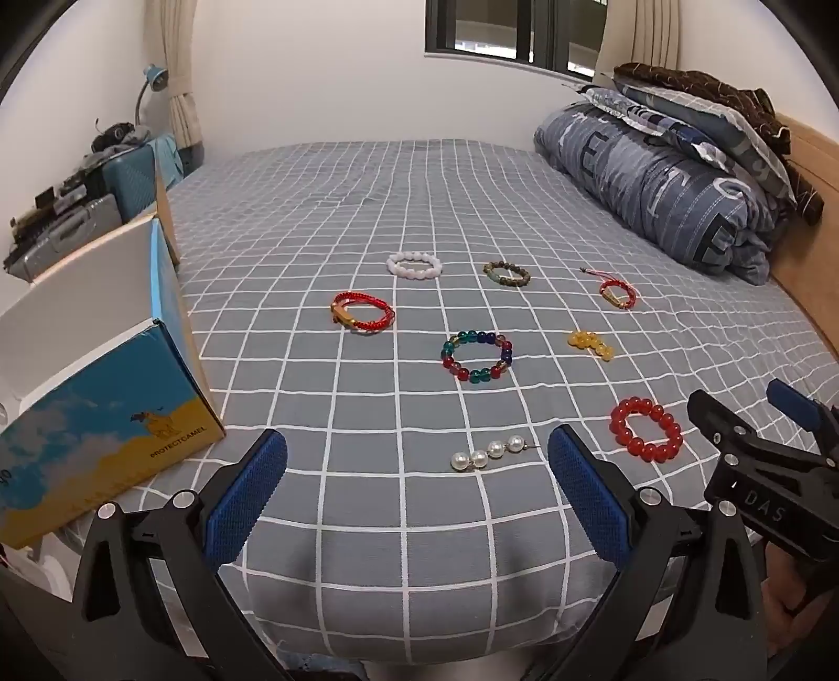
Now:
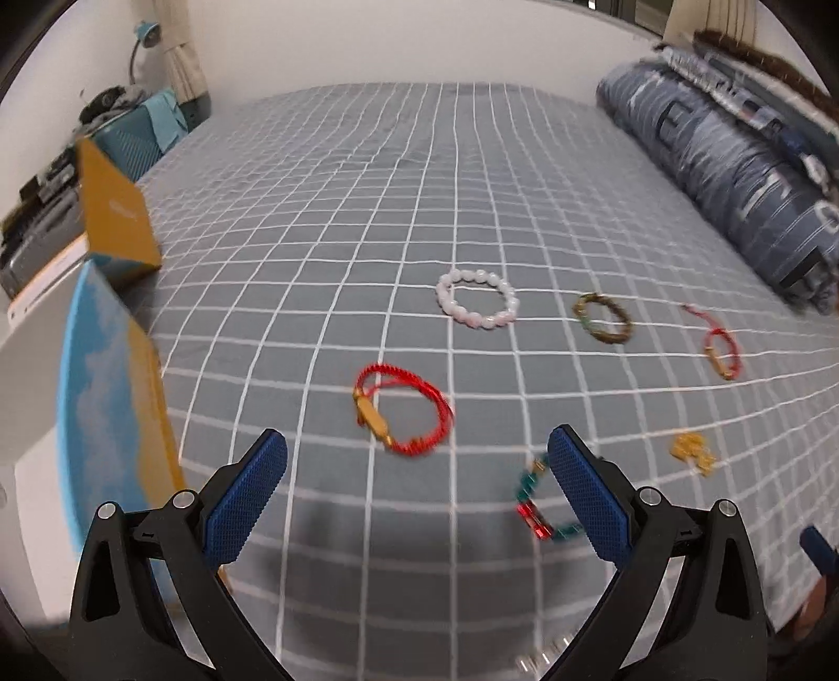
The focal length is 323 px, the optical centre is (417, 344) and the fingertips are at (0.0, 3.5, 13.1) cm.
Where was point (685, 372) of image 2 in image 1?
[579, 302]
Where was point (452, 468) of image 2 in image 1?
[395, 339]
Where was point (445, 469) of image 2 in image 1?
[390, 339]
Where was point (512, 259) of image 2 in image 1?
[441, 249]
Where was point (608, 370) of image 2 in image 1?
[509, 297]
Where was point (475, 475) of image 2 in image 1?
[411, 343]
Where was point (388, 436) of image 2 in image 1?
[353, 320]
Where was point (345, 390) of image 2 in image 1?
[325, 307]
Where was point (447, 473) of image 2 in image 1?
[392, 342]
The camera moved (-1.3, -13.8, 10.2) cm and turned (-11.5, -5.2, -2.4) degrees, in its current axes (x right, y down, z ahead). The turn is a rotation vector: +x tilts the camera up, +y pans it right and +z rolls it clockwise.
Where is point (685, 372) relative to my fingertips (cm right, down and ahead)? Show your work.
Match in image 1: (579, 302)
Lens distortion: too large to triangulate
Depth by eye ≈ 22.1 cm
Right of the camera ≈ 24.9 cm
Down from the camera ≈ 2.6 cm
Offset = (right, down, depth) - fingertips = (24.9, 2.6, 22.1) - (0.0, 3.5, 13.1) = (24.9, -0.9, 9.0) cm
If I closed now, would that point be between the fingertips? no
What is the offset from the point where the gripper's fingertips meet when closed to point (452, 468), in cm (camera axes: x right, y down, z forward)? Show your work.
Match in image 1: (395, 339)
Lens distortion: small
Without the rotation = (395, 339) rotated by (11.5, 5.2, 2.4) degrees = (426, 273)
Parallax in y = 273 - 468 = -195 px
Pixels from centre = 273 - 344 = -71 px
Depth = (focal length * move down - pixels from centre * move ahead) / parallax = (323 * (-13.8) - (-71) * 10.2) / (-195) = (-4457.4 - (-724.2)) / (-195) = -3733.2 / (-195) = 19.1 cm
Right of the camera ≈ 2.2 cm
Down from the camera ≈ 7.8 cm
Offset = (right, down, depth) - fingertips = (2.2, 7.8, 19.1) - (0.0, 3.5, 13.1) = (2.2, 4.3, 6.0) cm
If I closed now, would that point be between the fingertips? no
